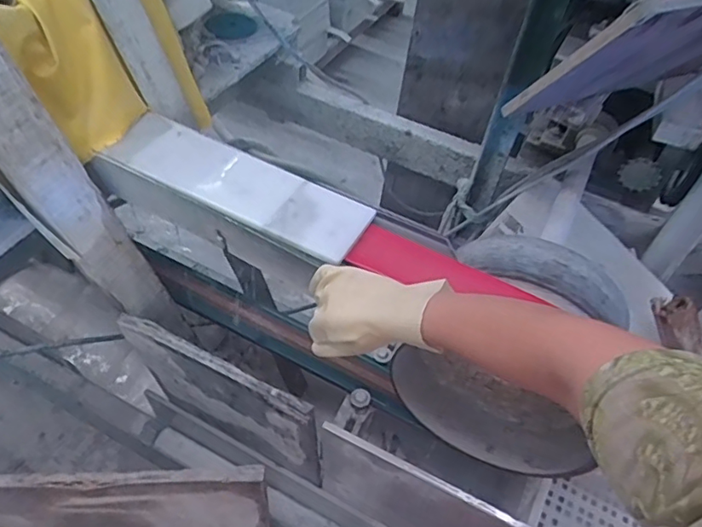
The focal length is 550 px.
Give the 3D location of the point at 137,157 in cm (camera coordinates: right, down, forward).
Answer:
(-27.0, -13.4, 69.8)

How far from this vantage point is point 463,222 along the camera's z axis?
1.132 meters

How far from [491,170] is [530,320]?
74.8cm

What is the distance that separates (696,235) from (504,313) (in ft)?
2.688

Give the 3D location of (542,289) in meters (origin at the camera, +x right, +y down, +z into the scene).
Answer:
(0.228, 0.031, 0.657)

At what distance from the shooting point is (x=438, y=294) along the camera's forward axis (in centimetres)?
52.0

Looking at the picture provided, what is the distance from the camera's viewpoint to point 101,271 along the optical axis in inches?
28.44

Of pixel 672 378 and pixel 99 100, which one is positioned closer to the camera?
pixel 672 378

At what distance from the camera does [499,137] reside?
1.062m

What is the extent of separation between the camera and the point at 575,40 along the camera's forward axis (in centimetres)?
108.6

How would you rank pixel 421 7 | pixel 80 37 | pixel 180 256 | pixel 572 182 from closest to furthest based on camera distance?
pixel 80 37, pixel 572 182, pixel 421 7, pixel 180 256

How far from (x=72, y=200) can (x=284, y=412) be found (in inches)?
14.32

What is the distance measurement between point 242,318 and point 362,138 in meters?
0.640

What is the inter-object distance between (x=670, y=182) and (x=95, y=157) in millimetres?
1208

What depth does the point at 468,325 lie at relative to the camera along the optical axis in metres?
0.457

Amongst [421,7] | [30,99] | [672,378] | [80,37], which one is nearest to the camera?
[672,378]

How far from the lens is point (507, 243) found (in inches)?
28.44

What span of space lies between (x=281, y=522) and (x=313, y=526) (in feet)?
0.194

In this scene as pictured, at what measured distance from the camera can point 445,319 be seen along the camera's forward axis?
0.478 meters

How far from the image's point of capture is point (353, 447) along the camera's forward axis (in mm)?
709

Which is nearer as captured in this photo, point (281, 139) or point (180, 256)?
point (180, 256)

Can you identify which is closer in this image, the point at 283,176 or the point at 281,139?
the point at 283,176

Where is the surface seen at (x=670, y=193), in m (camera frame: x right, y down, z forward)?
(0.757, -0.166, 1.304)
